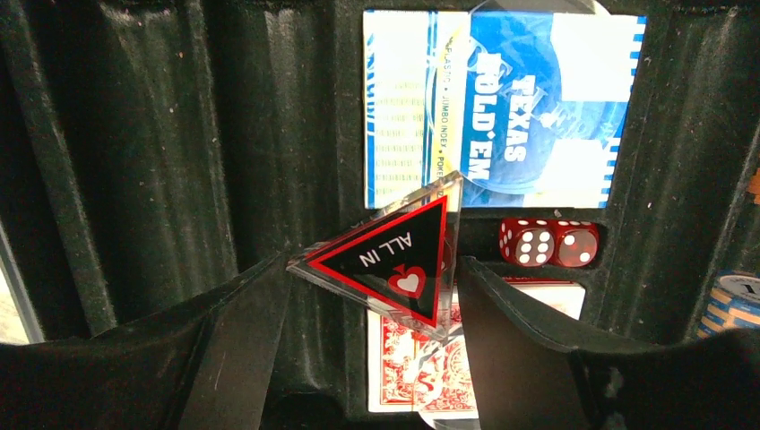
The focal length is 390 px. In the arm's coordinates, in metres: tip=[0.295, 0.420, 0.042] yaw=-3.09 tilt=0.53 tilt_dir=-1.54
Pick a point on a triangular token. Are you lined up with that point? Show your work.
Triangular token: at (384, 264)
Going straight down, the gripper lands at: (372, 261)
Error right in the picture ≈ 0.005 m
Error up in the picture ≈ 0.002 m
Picture right, in the arm's axes = (cos(yaw), sin(yaw)) = (cos(-3.09), sin(-3.09)) = (-0.999, -0.052)
Picture up, in the arm's axes = (-sin(yaw), cos(yaw)) = (0.052, -0.999)
Move = error right × picture right + error up × picture up = 0.005 × (-0.999, -0.052) + 0.002 × (0.052, -0.999) = (-0.005, -0.002) m
Target = tip + move = (0.295, 0.420) + (-0.005, -0.002) = (0.290, 0.418) m
Distance to move = √((-0.005)² + (-0.002)²) = 0.005 m
Lined up (within 0.02 m)? 0.005 < 0.02, so yes
